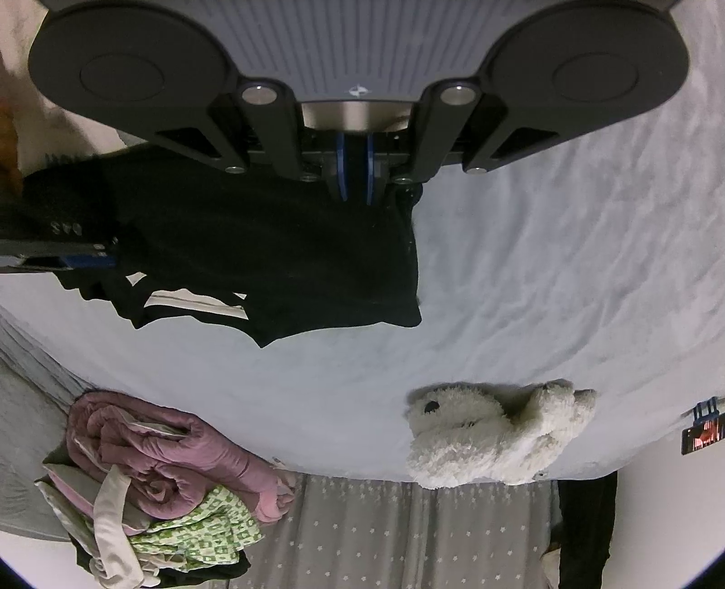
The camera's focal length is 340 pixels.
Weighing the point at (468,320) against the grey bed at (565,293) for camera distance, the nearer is the grey bed at (565,293).
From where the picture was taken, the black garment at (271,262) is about 21 centimetres away.
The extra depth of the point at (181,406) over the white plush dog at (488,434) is 32 centimetres.
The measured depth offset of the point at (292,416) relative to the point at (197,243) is 33 centimetres.
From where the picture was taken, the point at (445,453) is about 33 centimetres away.
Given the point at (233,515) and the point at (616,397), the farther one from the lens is the point at (233,515).
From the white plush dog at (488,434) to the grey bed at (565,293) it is 19 centimetres.
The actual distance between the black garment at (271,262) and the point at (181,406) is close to 63 centimetres.
